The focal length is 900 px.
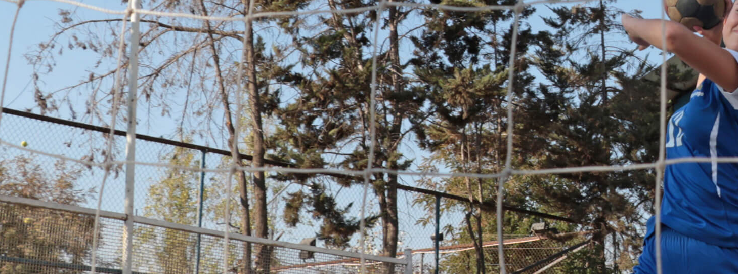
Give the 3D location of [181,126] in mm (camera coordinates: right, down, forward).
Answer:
(-1816, -103, 8791)

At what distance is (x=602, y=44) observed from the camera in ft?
41.5

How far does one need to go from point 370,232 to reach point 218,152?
5.14 metres

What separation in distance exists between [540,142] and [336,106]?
10.1ft

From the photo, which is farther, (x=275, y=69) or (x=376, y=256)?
(x=275, y=69)

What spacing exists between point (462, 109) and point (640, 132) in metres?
2.59

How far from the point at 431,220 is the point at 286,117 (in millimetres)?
2031

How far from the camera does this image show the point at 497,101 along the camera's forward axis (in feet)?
36.5

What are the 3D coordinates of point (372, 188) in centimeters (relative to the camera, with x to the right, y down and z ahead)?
(3, 55, 974)

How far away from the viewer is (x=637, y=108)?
11.7 meters

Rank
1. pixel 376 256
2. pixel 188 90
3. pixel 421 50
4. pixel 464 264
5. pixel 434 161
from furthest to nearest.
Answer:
pixel 464 264 → pixel 434 161 → pixel 421 50 → pixel 188 90 → pixel 376 256

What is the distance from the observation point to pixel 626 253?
1214 cm

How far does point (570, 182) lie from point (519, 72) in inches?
87.5

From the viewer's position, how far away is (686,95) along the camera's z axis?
43.8 ft

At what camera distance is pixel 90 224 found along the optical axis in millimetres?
4843

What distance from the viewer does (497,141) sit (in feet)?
38.0

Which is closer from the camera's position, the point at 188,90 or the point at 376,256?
the point at 376,256

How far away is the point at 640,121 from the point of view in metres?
11.6

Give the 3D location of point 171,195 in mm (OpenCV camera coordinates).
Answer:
(-3253, 965, 14954)

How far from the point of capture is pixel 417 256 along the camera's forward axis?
31.3 ft

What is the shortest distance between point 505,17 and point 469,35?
1.62 ft

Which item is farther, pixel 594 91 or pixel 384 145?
pixel 594 91

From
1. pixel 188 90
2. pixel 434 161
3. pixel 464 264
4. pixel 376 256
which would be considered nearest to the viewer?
pixel 376 256
